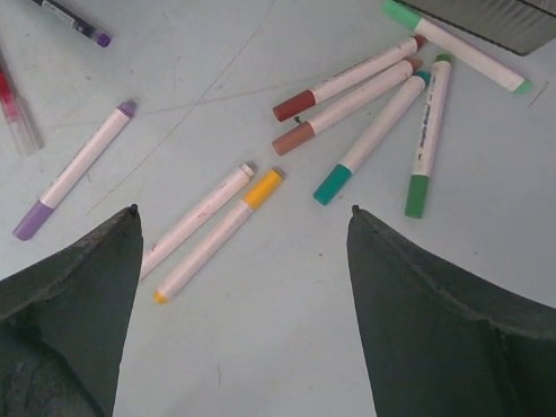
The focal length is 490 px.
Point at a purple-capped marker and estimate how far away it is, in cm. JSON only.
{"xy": [50, 198], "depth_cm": 34.4}
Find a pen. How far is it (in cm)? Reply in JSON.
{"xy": [24, 139], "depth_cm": 35.7}
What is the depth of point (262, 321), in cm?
33.9
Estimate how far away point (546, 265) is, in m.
0.342
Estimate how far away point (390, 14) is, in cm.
36.9
